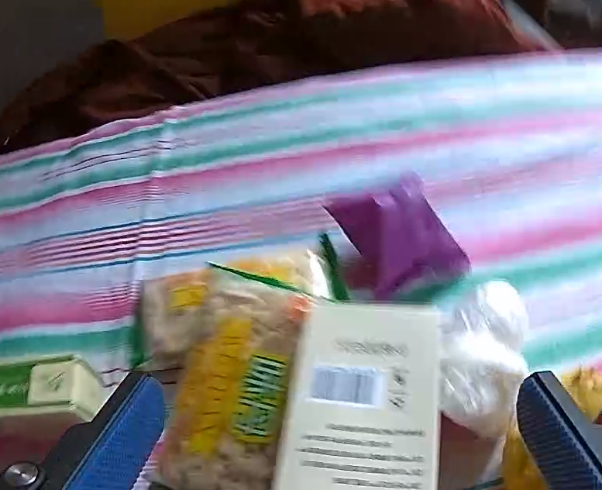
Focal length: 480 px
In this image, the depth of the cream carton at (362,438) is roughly 14.7 centimetres.
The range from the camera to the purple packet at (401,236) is 23.2 centimetres.
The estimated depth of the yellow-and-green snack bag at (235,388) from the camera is 18.6 centimetres.
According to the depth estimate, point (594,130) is 29.2 centimetres from the camera.
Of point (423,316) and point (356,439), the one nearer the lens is point (356,439).
